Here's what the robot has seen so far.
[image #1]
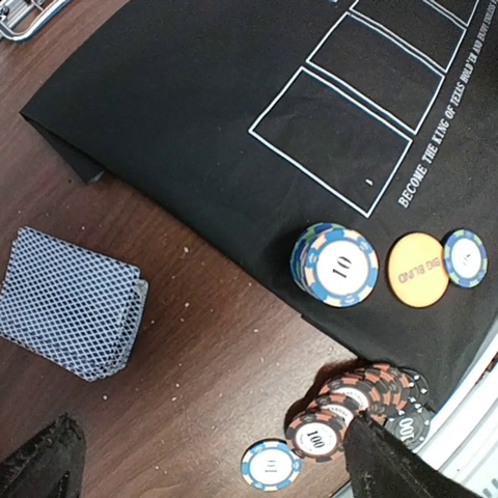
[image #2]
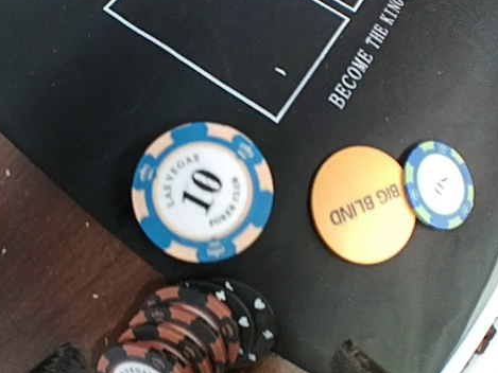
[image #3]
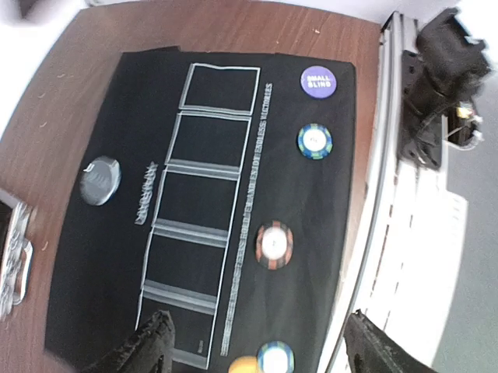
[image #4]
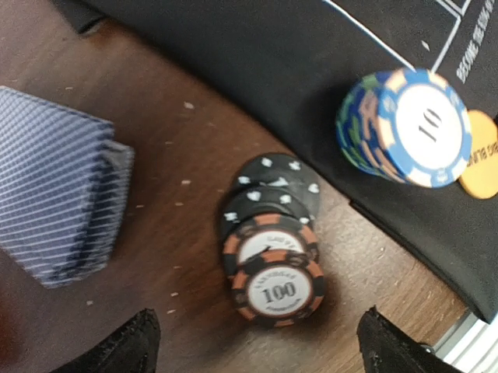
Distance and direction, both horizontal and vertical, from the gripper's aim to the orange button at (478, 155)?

right: 118 millimeters, then up: 61 millimeters

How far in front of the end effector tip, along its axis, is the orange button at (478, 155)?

43 millimeters

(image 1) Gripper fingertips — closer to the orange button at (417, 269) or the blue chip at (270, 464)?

the blue chip

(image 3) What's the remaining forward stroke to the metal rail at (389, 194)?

201 millimeters

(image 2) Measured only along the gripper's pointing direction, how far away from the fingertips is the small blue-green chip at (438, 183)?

60 millimeters

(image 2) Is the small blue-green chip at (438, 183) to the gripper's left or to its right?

right

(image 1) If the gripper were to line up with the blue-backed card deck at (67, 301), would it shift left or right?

left

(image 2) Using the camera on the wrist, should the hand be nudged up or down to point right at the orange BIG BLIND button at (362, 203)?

up

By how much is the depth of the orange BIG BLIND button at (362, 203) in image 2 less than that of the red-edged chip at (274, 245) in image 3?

149 millimeters

